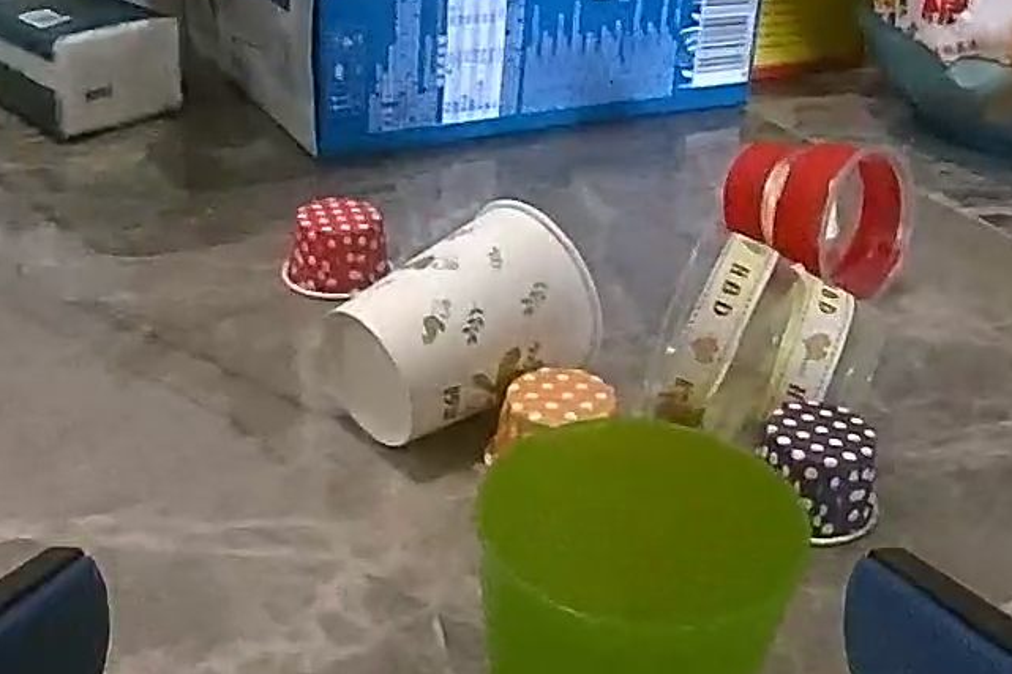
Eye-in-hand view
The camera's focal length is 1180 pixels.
Which direction should a lid resting on the white floral paper cup be shifted in the image to cover the tissue pack instead, left or right?
left
Would pushing the tissue pack toward the white floral paper cup send it rightward in this image?
yes
